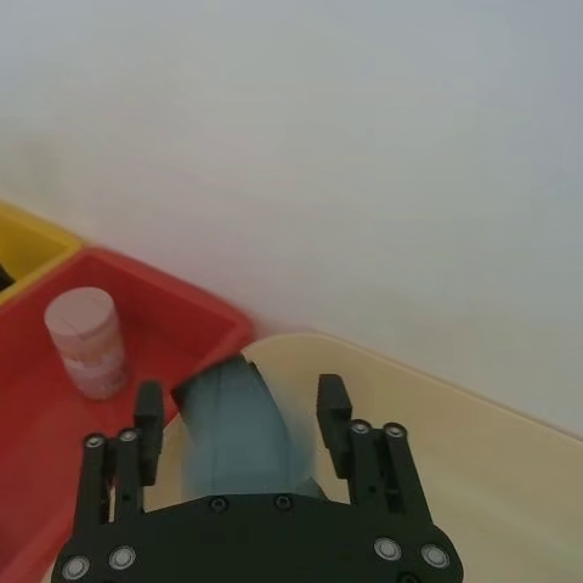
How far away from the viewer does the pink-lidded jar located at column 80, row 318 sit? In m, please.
0.335 m.
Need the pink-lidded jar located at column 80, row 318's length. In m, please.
0.087 m.
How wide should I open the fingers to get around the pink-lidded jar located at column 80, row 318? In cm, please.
4.5 cm.
